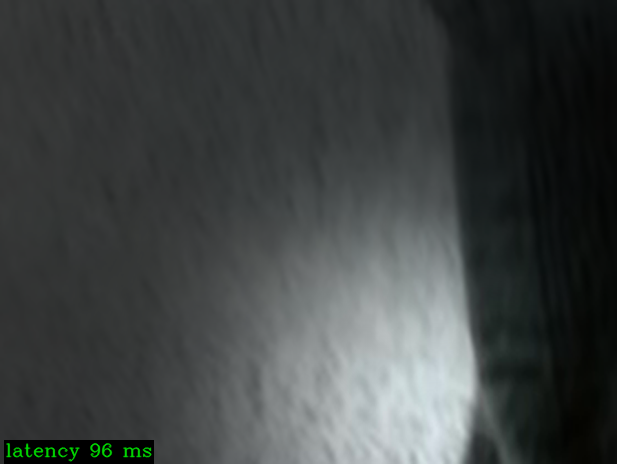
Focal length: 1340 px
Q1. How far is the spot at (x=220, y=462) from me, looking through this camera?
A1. 9.0 inches

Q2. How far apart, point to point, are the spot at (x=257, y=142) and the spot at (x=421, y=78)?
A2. 1.3 inches

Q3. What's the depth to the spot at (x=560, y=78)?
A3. 7.1 inches

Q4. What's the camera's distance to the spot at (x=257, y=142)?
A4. 8.4 inches

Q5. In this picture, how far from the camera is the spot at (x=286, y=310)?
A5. 8.5 inches

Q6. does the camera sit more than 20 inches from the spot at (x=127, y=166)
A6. nope

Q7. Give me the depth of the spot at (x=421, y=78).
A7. 7.6 inches

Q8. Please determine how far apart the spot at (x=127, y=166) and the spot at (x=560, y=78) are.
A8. 3.3 inches

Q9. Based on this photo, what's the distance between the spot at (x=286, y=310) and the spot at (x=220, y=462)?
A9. 1.3 inches

